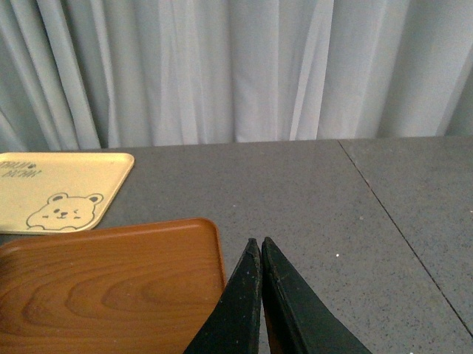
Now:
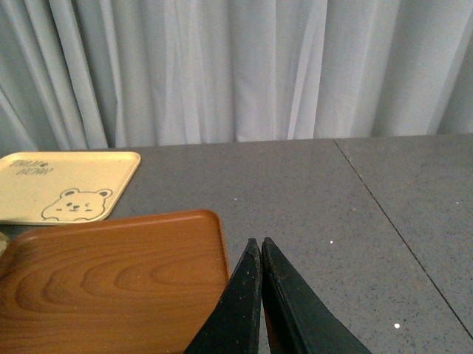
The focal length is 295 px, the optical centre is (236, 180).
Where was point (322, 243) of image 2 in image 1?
[328, 256]
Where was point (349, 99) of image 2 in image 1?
[355, 99]
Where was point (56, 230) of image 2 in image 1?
[41, 240]
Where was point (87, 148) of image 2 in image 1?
[78, 148]
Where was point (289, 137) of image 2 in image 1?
[291, 138]
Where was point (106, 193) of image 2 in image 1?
[96, 198]
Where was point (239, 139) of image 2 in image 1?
[239, 140]
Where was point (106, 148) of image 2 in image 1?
[99, 149]
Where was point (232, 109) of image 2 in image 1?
[231, 108]
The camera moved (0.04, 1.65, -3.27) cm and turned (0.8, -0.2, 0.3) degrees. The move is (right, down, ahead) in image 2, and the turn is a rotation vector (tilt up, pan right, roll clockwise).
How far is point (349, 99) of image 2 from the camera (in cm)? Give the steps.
Match in image 1: (355, 99)
Lens distortion: small
Corrected for the turn = (355, 99) rotated by (-0.8, 0.2, -0.3) degrees = (355, 103)
Disparity in x = 355 - 349 = 6 px, too small to triangulate
Depth ≈ 63.3 cm
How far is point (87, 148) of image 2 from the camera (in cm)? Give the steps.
Match in image 1: (78, 148)
Lens distortion: small
Corrected for the turn = (78, 148) rotated by (-0.8, 0.2, -0.3) degrees = (79, 153)
Disparity in x = 79 - 87 = -8 px, too small to triangulate
Depth ≈ 69.1 cm
